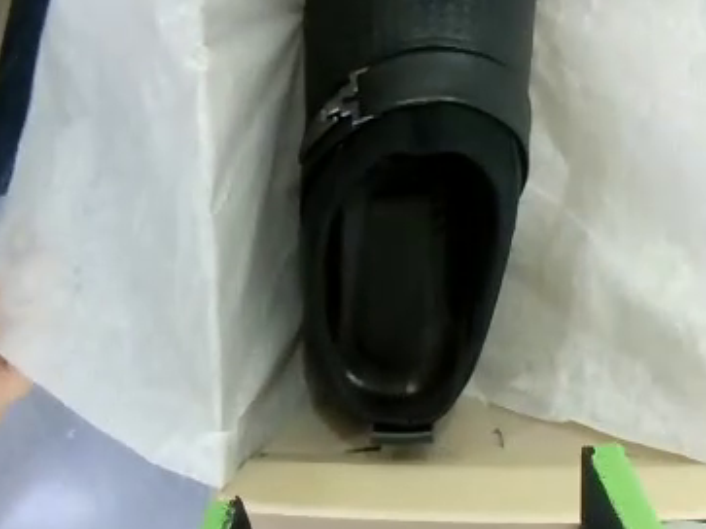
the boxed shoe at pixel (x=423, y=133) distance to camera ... 20.1 cm.
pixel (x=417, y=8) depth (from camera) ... 21.1 cm.
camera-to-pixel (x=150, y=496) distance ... 139.6 cm.
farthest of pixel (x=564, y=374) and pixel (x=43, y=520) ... Pixel (x=43, y=520).
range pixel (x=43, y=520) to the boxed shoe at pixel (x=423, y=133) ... 157.4 cm.
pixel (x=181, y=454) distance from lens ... 24.5 cm.
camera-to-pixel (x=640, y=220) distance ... 24.6 cm.
